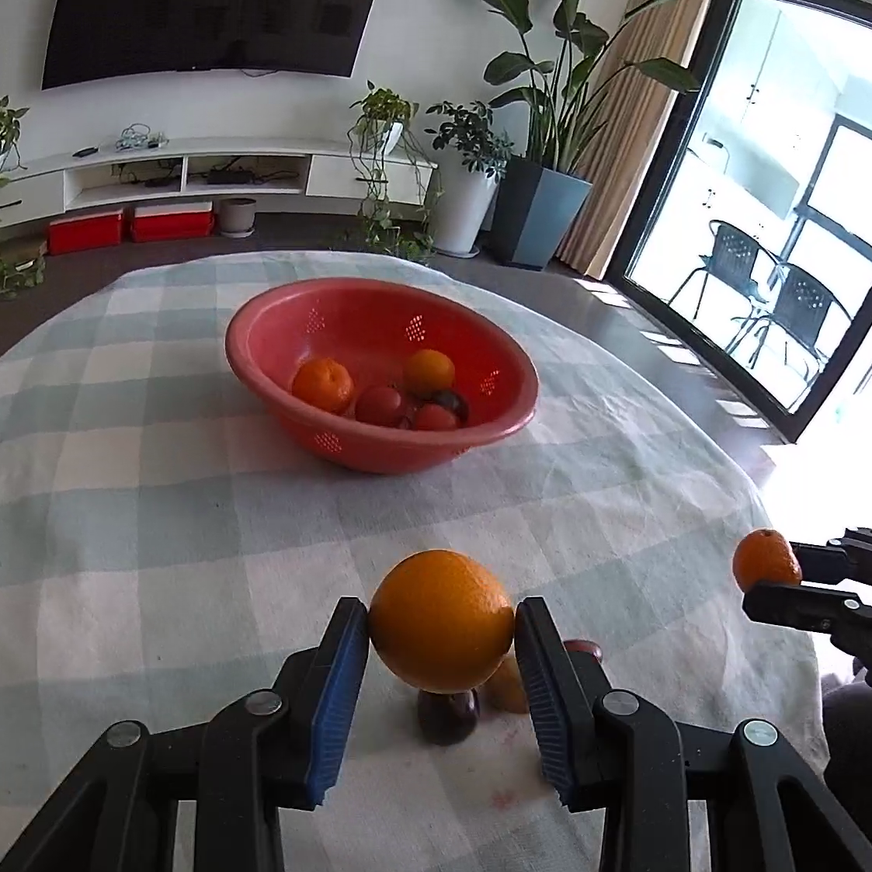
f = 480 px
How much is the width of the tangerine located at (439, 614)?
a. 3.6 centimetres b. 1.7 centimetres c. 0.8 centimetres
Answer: a. 3.6 centimetres
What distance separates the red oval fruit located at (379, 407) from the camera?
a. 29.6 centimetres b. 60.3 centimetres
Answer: a. 29.6 centimetres
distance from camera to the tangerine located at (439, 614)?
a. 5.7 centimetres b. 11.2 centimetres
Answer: b. 11.2 centimetres
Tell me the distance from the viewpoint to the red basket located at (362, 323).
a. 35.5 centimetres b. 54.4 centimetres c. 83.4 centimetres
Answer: a. 35.5 centimetres
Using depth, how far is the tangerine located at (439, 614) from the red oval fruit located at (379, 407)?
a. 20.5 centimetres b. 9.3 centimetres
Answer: a. 20.5 centimetres
